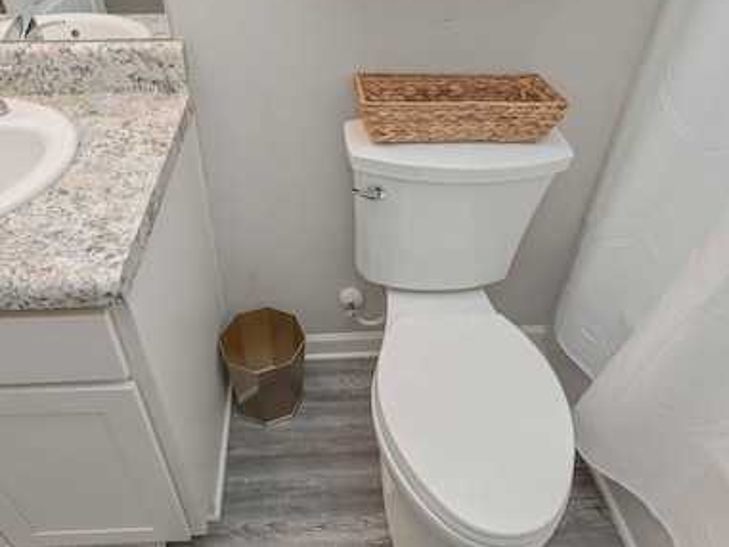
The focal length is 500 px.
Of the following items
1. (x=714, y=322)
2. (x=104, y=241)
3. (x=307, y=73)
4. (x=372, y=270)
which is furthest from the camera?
(x=372, y=270)

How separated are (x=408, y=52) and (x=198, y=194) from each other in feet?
1.74

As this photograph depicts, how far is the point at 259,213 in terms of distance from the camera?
120 centimetres

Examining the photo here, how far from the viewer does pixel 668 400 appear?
0.92 meters

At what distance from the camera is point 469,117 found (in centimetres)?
91

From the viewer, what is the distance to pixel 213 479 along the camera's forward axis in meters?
1.20

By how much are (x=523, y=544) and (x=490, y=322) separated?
1.37 ft

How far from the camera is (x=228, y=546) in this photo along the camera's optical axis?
118cm

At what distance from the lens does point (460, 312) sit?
1.18 metres

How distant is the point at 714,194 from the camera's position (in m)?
0.86

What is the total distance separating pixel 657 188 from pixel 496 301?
1.95 feet

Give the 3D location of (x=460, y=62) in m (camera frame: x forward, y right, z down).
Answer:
(0.99, 0.19, -0.43)

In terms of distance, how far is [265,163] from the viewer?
1104 mm

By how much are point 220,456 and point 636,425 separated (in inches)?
36.6

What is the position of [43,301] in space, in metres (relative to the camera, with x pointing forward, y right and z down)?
(0.56, -0.37, 0.03)

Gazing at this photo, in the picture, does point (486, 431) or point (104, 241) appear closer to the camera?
point (104, 241)

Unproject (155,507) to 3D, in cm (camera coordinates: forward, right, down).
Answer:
(95, -39, 43)

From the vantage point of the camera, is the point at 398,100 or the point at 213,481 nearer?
the point at 398,100

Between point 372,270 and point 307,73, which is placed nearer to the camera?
point 307,73

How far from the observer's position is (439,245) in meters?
1.08

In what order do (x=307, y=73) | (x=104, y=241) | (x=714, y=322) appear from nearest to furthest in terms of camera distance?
(x=104, y=241), (x=714, y=322), (x=307, y=73)

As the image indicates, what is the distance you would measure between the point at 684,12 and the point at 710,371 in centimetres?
62

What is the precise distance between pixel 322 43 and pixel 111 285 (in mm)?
626
